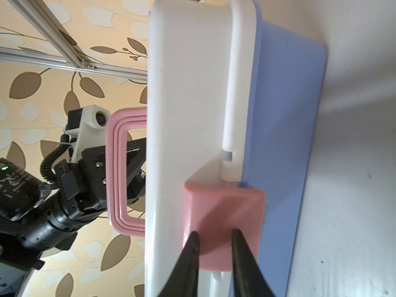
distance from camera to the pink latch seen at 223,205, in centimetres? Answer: The camera is 8.6 centimetres from the pink latch seen at 223,205.
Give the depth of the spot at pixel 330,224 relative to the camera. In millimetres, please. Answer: Close to 114 millimetres.
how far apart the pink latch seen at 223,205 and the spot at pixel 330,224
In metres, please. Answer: ~0.091 metres
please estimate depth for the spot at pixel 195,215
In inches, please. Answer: Estimated at 3.5 inches.
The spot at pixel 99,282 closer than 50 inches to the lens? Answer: yep
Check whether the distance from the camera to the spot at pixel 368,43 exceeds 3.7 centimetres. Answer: yep
